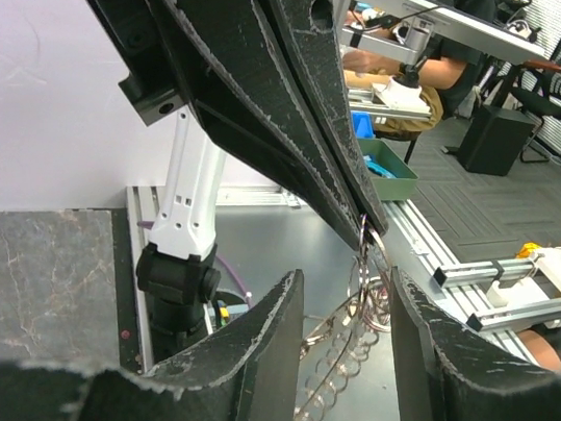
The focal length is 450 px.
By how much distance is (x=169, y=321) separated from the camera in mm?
584

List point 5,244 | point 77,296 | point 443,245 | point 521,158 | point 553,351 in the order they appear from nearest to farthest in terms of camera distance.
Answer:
point 77,296 < point 5,244 < point 553,351 < point 443,245 < point 521,158

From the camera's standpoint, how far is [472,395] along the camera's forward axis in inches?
1.78

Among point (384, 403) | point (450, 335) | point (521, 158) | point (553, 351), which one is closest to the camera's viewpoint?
point (450, 335)

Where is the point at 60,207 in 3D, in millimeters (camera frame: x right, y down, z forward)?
(-357, -4, 805)

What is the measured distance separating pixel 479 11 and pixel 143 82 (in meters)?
1.543

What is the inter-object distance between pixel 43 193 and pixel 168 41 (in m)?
0.730

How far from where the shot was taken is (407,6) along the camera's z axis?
83.0 centimetres

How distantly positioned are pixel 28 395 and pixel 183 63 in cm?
12.4

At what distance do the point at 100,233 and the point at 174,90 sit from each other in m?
0.617

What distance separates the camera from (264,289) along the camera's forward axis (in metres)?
0.708

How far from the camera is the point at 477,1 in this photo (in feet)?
4.598

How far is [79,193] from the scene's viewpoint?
799mm

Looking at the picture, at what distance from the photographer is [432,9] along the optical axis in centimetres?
81.8

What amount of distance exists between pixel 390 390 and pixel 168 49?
0.577 m

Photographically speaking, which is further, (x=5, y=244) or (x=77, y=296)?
(x=5, y=244)

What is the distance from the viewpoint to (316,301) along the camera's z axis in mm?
708

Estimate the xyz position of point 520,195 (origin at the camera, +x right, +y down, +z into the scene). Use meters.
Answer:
(1.712, -0.110, 2.985)

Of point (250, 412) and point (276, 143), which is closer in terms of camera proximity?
point (250, 412)

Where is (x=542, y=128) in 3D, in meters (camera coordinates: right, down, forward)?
(2.483, -0.783, 3.943)

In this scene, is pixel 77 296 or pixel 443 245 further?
pixel 443 245

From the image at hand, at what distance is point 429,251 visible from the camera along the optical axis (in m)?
0.870

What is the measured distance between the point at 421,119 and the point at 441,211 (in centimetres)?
124.6
